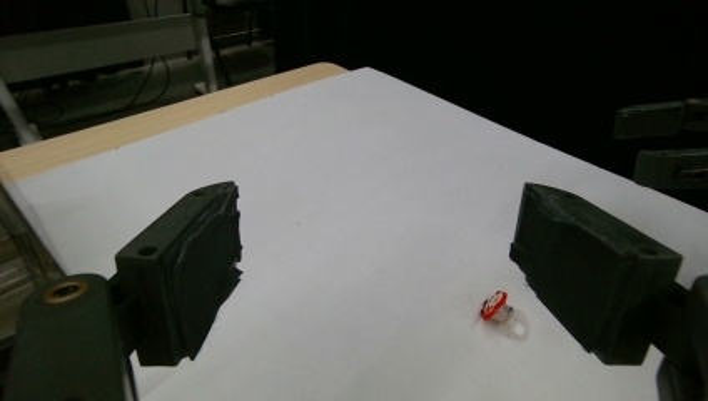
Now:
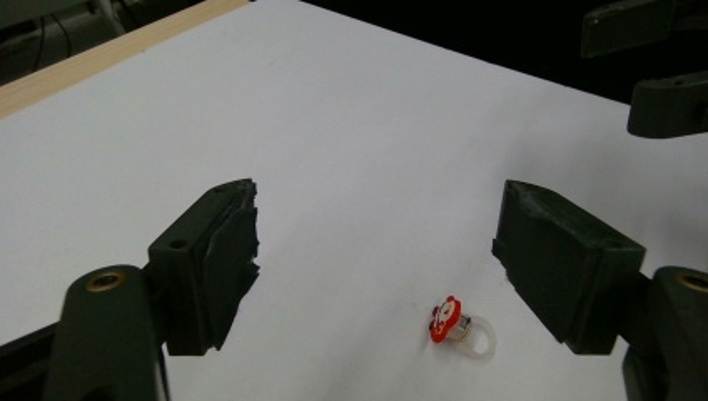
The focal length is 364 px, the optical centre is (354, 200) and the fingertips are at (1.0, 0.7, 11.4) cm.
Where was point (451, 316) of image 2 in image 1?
[498, 299]
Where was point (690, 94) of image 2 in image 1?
[673, 162]
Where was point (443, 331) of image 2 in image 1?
[492, 311]
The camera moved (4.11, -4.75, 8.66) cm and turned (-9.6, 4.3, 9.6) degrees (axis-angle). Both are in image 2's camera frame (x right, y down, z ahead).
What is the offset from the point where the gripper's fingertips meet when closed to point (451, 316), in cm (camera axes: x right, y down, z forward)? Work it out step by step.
Same point in image 1: (498, 299)
Lens distortion: small
Corrected for the turn = (498, 299) rotated by (9.6, -4.3, -9.6) degrees = (473, 213)
Parallax in y = 213 - 316 = -103 px
Pixels from centre = 213 - 200 = 13 px
Depth = (focal length * move down - pixels from centre * move ahead) / parallax = (364 * (-4.75) - 13 * 8.66) / (-103) = (-1729 - 112.58) / (-103) = -1841.58 / (-103) = 17.9 cm
Right of the camera = (x - centre x) * depth / focal length = (451 - 354) * 17.9 / 364 = 4.8 cm
Down from the camera = (y - centre y) * depth / focal length = (316 - 200) * 17.9 / 364 = 5.7 cm
From the fingertips = (right, down, depth) - fingertips = (4.8, 5.7, 17.9) - (1.0, 0.7, 11.4) = (3.8, 5.0, 6.5) cm
Is that point where the fingertips would close? no
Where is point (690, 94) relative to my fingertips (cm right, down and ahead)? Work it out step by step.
Same point in image 1: (673, 162)
Lens distortion: small
Corrected for the turn = (673, 162) rotated by (9.6, -4.3, -9.6) degrees = (625, 53)
Parallax in x = 625 - 690 = -65 px
Pixels from centre = 625 - 354 = 271 px
Depth = (focal length * move right - pixels from centre * move ahead) / parallax = (364 * 4.11 - 271 * 8.66) / (-65) = (1496.04 - 2346.86) / (-65) = -850.82 / (-65) = 13.1 cm
Right of the camera = (x - centre x) * depth / focal length = (690 - 354) * 13.1 / 364 = 12.1 cm
Down from the camera = (y - centre y) * depth / focal length = (94 - 200) * 13.1 / 364 = -3.8 cm
From the fingertips = (right, down, depth) - fingertips = (12.1, -3.8, 13.1) - (1.0, 0.7, 11.4) = (11.1, -4.5, 1.7) cm
Is that point where the fingertips would close? no
